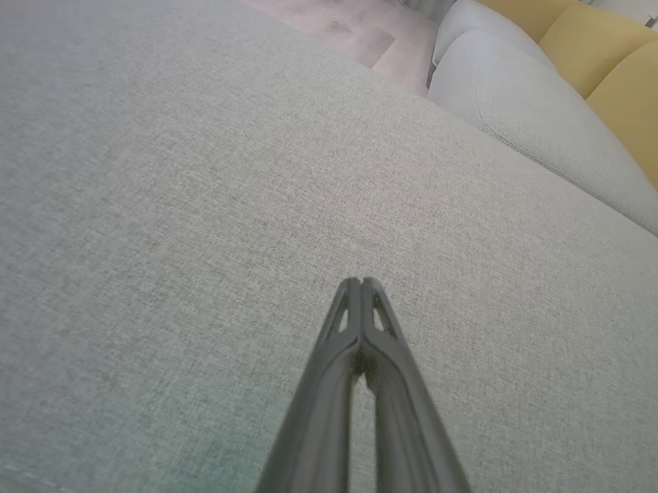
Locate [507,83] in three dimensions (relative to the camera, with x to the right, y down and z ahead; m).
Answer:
(0.410, -0.376, 0.743)

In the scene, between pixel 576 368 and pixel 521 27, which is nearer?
pixel 576 368

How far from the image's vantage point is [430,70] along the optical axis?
184.3 cm

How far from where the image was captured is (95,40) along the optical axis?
0.791ft

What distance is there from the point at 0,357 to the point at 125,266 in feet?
0.17

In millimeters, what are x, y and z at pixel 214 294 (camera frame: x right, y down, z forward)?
(-50, 21, 151)

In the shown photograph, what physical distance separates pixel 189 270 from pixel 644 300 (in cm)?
35.0

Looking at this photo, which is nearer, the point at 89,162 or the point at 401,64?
the point at 89,162

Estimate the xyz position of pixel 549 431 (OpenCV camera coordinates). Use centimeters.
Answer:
(11.5, 9.7, 15.9)

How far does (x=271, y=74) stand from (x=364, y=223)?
0.17 m

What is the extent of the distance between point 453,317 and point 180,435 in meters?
0.14

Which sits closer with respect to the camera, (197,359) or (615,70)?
(197,359)

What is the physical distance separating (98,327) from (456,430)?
157 mm

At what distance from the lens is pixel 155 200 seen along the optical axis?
0.17 meters

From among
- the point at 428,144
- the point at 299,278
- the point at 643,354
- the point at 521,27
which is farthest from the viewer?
the point at 521,27

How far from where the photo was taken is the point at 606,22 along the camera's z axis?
1.48 metres

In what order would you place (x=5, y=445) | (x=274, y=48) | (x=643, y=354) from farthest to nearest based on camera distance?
1. (x=274, y=48)
2. (x=643, y=354)
3. (x=5, y=445)

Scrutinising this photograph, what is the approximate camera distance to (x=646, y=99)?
1.00m

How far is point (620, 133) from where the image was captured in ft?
3.37

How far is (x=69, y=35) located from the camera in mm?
237

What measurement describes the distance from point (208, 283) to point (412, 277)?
107mm

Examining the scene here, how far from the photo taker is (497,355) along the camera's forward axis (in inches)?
6.91

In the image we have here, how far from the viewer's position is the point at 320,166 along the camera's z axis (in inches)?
8.75
